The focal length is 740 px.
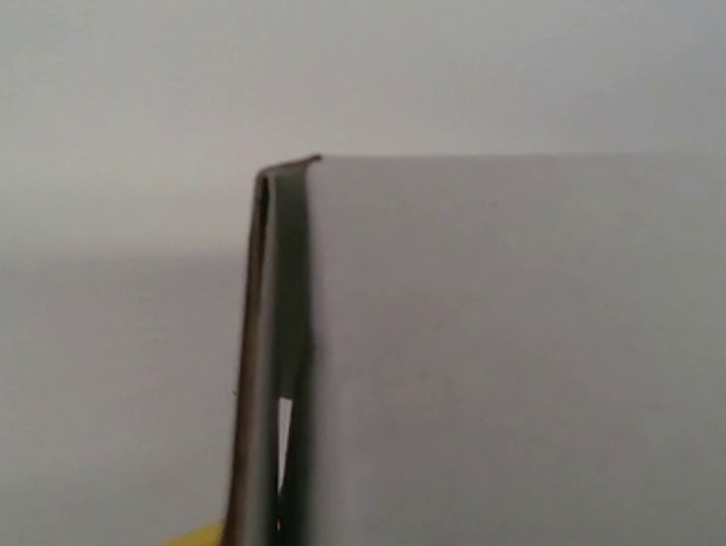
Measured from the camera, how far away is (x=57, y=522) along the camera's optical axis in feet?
0.552

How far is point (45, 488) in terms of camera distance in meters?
0.172

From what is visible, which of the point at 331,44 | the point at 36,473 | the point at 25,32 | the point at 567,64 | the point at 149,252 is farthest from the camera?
the point at 567,64

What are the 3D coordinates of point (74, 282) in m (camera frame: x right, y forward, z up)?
(-0.084, 0.206, -0.003)

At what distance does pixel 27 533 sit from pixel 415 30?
25.1cm

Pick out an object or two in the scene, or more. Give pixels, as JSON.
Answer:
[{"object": "card", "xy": [589, 453]}]

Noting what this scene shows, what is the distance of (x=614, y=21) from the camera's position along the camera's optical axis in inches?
14.68

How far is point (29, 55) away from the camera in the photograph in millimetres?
252

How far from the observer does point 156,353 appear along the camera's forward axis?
201 mm

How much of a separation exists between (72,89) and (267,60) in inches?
3.00

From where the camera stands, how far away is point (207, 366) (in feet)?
0.668

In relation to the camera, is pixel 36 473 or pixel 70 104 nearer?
pixel 36 473

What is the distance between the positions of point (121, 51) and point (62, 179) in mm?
67

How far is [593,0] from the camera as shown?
14.92 inches

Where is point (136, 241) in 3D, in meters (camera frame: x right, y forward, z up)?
(-0.070, 0.221, 0.010)

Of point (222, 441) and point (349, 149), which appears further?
point (349, 149)

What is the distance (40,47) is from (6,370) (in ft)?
0.429

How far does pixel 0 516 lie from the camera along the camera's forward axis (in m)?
0.165
